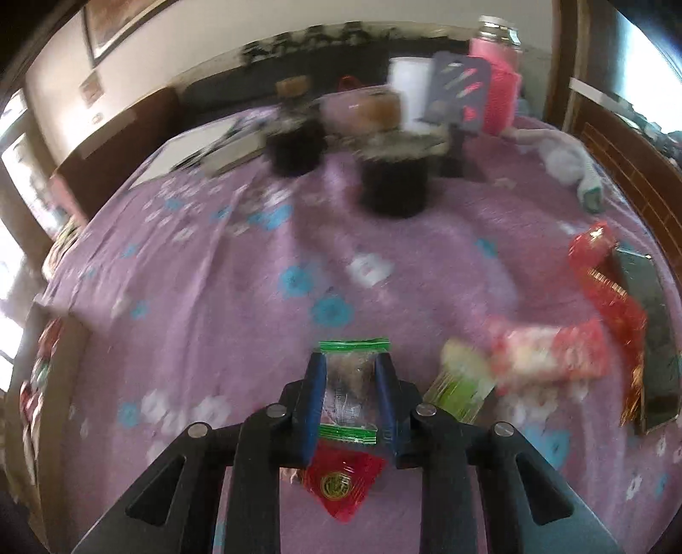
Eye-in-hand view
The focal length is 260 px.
Prompt: How far is the spot at (420, 339) from where the picture was taken? Tell me briefly.
Response: About 13.8 cm from the camera.

Prompt: Is the spot at (271, 422) or is the spot at (348, 464) the farther one from the camera? Tell me briefly.
Response: The spot at (348, 464).

Prompt: What's the camera's distance to the spot at (386, 114)? Tell me briefly.
Response: Somewhere near 14.6 cm.

